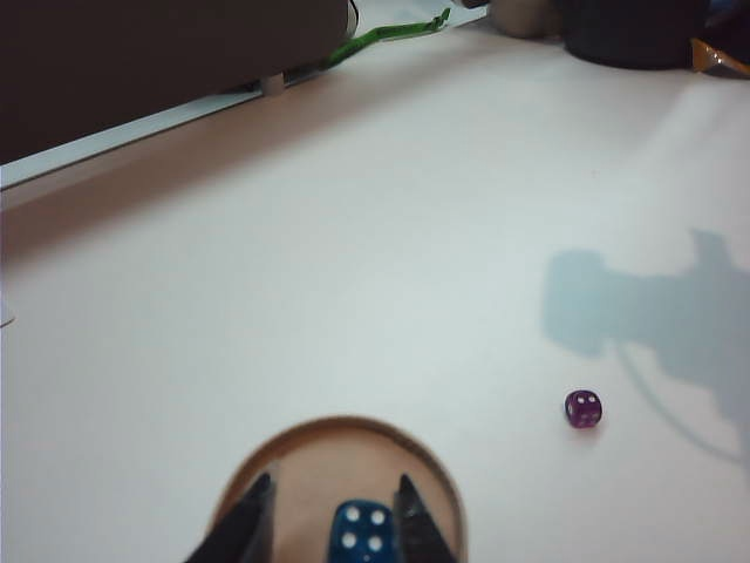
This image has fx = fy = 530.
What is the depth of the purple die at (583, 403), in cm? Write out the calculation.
Physical span: about 1.5 cm
Opposite edges: (583, 391), (583, 427)
Span in pixels = 427 - 391 = 36 px
Distance from the camera = focal length * physical span / span in pixels = 530 * 1.5 / 36 = 22.1 cm
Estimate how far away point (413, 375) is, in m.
0.26
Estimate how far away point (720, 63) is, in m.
0.58
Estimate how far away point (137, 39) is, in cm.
40.6
